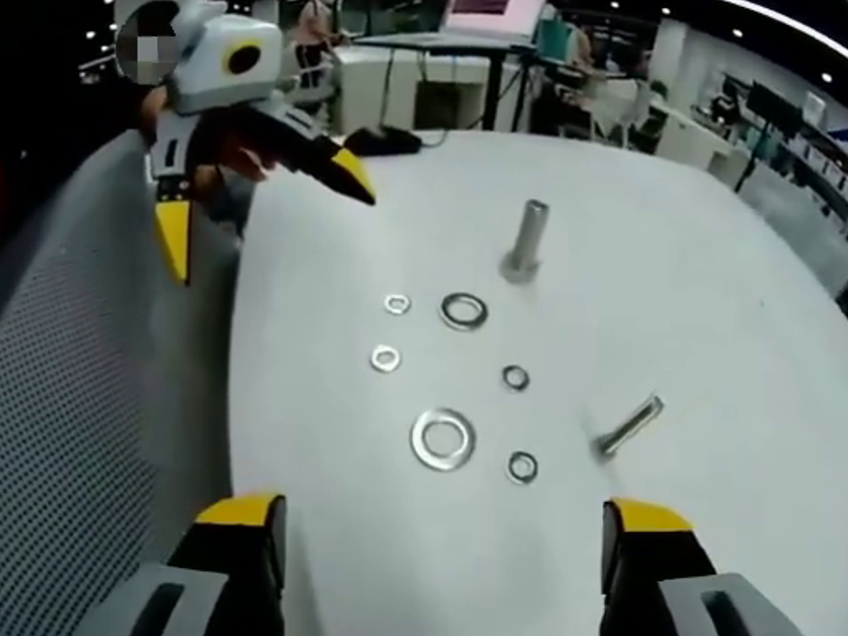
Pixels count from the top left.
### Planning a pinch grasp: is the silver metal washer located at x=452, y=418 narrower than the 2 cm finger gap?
no

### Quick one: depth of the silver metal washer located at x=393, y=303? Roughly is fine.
25 cm

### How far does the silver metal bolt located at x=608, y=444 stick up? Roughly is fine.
6 cm

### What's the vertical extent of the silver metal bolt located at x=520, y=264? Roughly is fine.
7 cm

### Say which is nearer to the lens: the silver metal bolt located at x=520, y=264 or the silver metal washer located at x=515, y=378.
the silver metal washer

